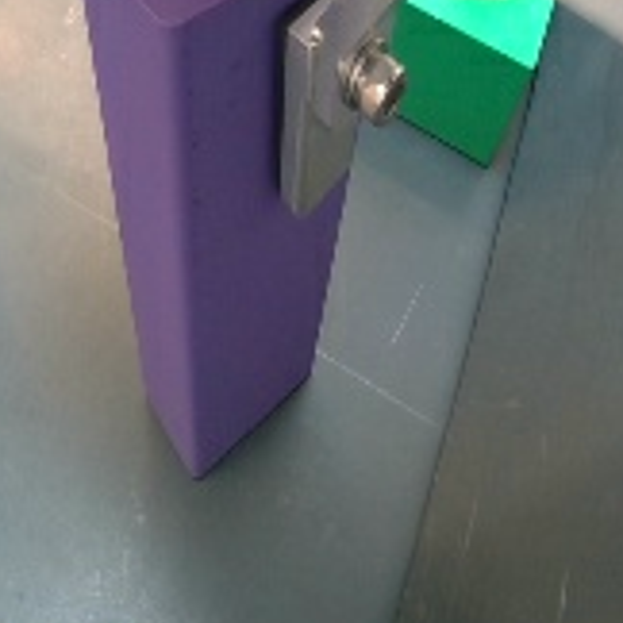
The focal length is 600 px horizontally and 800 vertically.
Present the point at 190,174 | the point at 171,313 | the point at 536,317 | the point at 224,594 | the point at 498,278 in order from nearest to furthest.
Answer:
the point at 190,174 → the point at 171,313 → the point at 224,594 → the point at 536,317 → the point at 498,278

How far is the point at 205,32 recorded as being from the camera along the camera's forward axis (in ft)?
0.365

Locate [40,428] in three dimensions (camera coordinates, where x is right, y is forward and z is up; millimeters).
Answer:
(-100, 215, -33)

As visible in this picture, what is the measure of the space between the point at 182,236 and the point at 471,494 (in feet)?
0.413

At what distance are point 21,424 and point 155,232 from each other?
10.3cm

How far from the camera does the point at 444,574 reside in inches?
8.05

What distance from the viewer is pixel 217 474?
0.727 feet

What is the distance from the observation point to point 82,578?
200mm

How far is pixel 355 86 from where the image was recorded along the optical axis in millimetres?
124

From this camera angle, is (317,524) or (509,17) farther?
(509,17)

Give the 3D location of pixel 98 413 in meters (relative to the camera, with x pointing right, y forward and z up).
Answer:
(-0.081, 0.222, -0.029)

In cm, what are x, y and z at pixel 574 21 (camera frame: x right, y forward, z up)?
(13.9, 32.7, 11.6)

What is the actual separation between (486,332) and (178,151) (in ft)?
0.524

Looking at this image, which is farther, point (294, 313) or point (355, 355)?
point (355, 355)

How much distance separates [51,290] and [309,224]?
0.396 feet

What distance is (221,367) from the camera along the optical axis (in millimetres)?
190

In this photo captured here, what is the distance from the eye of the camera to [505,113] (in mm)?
278

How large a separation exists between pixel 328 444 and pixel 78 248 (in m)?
0.121

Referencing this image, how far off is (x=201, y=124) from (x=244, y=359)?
8.5cm

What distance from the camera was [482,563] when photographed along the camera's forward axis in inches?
7.84

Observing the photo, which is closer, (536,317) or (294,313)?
(294,313)

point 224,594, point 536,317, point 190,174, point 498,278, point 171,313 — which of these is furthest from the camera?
point 498,278

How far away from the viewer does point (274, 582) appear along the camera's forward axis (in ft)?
0.694
